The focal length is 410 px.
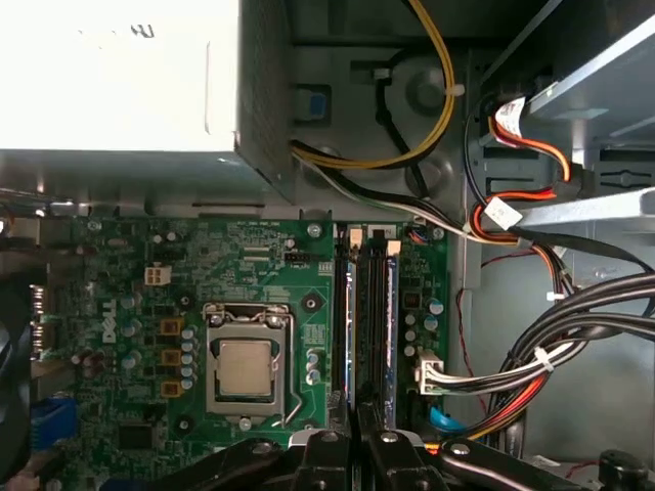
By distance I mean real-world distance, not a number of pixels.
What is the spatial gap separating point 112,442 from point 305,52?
0.266 m

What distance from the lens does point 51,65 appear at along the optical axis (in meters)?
0.099

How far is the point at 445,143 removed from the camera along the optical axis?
25.0 cm

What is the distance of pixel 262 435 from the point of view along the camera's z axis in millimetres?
241

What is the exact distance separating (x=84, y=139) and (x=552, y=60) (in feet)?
0.560

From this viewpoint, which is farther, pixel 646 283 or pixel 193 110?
pixel 646 283

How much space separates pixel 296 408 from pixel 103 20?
208 mm

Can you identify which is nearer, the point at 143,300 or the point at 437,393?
the point at 437,393

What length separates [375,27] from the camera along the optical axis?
0.737 ft

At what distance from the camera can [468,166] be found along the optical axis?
0.602ft

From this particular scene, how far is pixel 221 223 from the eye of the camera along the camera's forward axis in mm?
242

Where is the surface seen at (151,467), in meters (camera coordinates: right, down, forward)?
(-0.105, 0.131, 0.243)

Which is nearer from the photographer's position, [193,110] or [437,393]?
[193,110]

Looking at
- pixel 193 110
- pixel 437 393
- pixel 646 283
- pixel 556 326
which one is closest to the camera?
pixel 193 110

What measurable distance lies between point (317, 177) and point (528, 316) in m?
0.159

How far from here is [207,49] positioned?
9.8cm

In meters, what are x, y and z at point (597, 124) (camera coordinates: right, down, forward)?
(0.131, -0.061, 0.193)

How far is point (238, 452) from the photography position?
0.317ft

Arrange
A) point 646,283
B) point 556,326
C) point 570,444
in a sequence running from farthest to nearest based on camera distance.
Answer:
1. point 570,444
2. point 556,326
3. point 646,283

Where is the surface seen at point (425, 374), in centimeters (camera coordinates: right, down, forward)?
(5.3, 6.7, 21.7)

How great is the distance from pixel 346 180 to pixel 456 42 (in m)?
0.104

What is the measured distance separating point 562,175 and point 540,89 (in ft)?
0.126

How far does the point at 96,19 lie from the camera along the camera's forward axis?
0.098 meters
